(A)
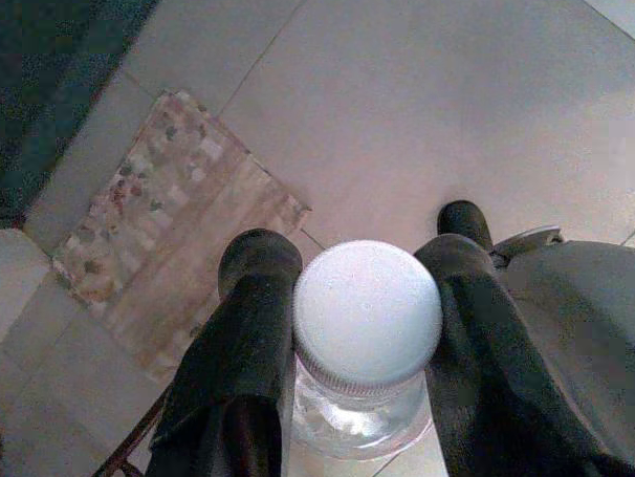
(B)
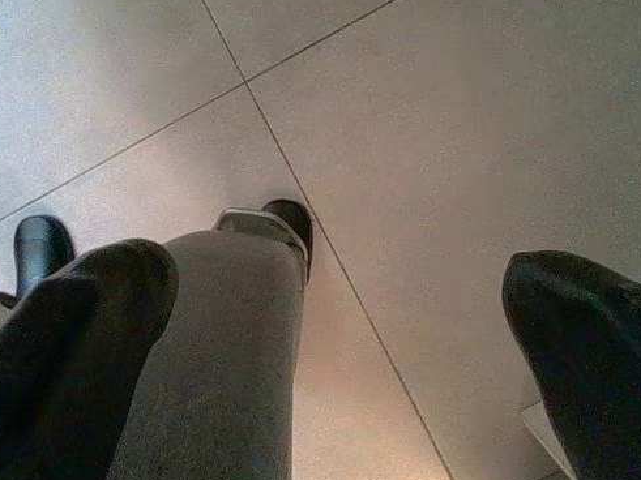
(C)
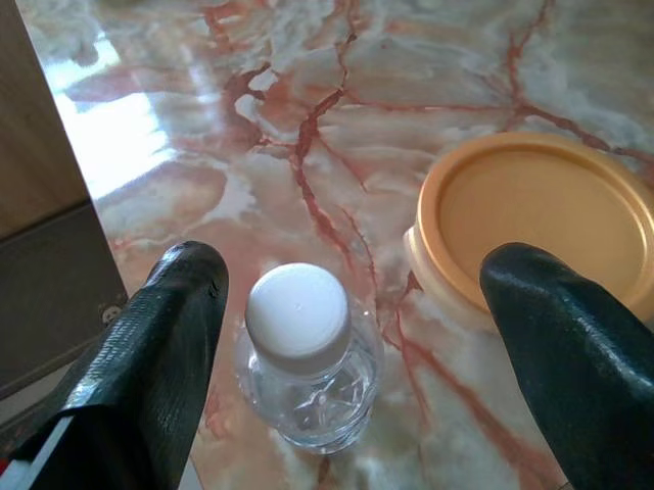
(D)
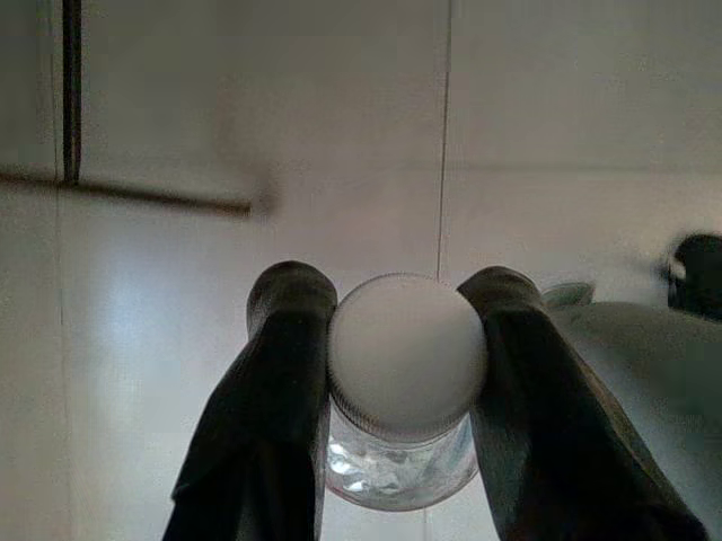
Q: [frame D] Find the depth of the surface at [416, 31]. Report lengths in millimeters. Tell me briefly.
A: I'd estimate 588 millimeters.
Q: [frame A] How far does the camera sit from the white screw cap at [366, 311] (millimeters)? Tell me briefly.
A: Close to 77 millimeters.
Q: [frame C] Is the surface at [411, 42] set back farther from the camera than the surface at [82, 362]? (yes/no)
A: Yes.
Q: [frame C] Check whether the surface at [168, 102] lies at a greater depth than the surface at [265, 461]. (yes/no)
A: Yes.
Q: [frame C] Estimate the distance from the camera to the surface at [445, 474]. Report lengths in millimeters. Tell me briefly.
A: It's roughly 202 millimeters from the lens.
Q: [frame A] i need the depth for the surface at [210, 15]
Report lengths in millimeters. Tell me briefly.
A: Approximately 656 millimeters.
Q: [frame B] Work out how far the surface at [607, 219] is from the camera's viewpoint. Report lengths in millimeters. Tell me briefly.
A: The surface at [607, 219] sits about 622 millimeters away.
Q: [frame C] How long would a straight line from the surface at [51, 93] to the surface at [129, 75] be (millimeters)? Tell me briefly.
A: Roughly 70 millimeters.
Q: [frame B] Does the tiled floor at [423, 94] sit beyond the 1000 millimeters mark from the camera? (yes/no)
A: No.
